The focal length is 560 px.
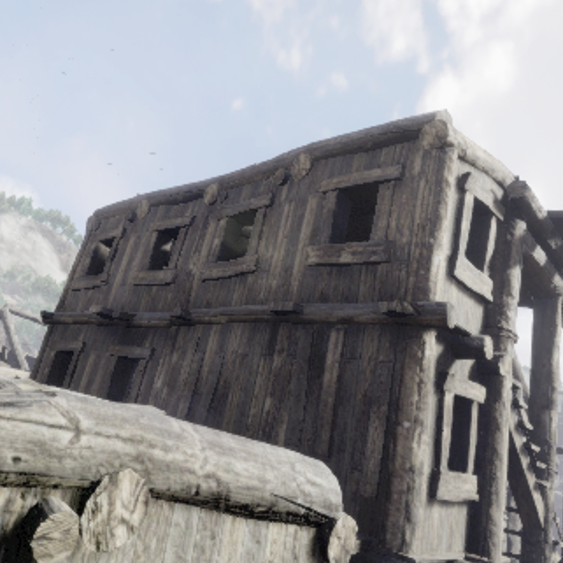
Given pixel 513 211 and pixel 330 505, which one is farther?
pixel 513 211

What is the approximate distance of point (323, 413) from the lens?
7.22m

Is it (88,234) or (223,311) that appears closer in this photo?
(223,311)

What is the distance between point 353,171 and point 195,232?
3.46 meters

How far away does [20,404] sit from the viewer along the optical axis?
8.71 feet

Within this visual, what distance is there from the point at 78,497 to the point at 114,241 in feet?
33.8

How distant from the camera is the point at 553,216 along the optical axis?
31.5ft

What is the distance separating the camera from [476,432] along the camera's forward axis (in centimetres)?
793

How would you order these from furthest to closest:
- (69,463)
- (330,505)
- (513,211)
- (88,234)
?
(88,234) > (513,211) > (330,505) > (69,463)

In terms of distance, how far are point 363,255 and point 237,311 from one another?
2.23 meters

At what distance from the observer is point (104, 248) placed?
13.1 meters

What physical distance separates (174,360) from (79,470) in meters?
6.79

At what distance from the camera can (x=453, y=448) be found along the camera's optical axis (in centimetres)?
785

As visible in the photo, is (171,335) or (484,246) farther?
(171,335)

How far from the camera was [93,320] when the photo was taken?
37.7ft

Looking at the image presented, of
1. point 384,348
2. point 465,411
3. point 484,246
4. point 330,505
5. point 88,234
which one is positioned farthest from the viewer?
point 88,234

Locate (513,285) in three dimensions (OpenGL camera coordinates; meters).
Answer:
(3.41, -0.08, -8.85)

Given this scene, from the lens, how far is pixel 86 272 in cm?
1274

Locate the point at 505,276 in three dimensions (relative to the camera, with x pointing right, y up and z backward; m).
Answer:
(3.31, 0.05, -8.88)

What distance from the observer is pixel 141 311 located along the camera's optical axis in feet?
35.5

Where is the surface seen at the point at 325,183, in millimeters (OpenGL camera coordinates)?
(630, 1477, -8799)

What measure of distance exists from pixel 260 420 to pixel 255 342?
1.21 metres

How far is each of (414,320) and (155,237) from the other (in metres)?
6.37
